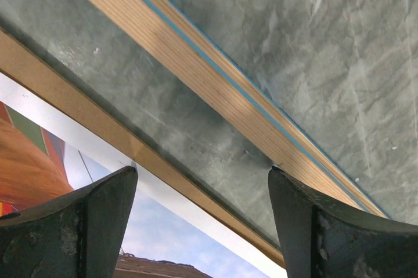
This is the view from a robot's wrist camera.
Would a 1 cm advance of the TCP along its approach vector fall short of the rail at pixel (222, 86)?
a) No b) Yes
b
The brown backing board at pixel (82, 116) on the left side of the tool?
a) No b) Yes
b
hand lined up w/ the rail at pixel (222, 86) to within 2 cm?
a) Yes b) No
b
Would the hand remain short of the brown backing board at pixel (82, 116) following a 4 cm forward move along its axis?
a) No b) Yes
a
